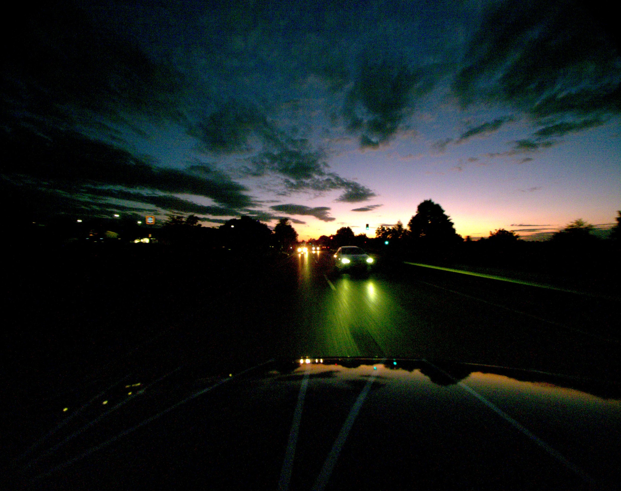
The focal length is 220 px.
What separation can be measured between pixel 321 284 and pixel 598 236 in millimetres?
90272

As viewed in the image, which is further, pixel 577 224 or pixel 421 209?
pixel 577 224

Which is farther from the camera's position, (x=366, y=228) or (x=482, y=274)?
(x=366, y=228)

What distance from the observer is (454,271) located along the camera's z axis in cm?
759

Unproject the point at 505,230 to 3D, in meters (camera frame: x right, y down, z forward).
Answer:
(69.55, -6.09, 78.31)

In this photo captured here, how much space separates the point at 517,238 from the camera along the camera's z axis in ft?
255

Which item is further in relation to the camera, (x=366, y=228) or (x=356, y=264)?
(x=366, y=228)

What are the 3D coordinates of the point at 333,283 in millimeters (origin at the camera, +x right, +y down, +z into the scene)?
(920, 1526, 9380)

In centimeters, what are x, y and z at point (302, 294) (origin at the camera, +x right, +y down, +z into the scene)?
(-30, 159, 752)

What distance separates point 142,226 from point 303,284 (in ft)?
297

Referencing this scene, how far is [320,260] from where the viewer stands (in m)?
22.6

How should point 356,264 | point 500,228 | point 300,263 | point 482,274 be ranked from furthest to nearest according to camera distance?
point 500,228 > point 300,263 > point 356,264 > point 482,274

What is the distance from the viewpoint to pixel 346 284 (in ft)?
29.9

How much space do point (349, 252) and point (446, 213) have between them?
144 ft

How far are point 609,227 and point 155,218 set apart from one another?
407 ft

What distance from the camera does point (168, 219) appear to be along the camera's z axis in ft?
243

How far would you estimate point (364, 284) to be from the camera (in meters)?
9.08

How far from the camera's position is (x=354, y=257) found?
45.9ft

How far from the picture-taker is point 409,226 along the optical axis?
48047 millimetres

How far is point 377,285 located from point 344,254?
6102 millimetres

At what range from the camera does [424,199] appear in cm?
4810

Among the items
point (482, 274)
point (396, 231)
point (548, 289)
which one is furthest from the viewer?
point (396, 231)

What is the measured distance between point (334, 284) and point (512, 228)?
10039 cm
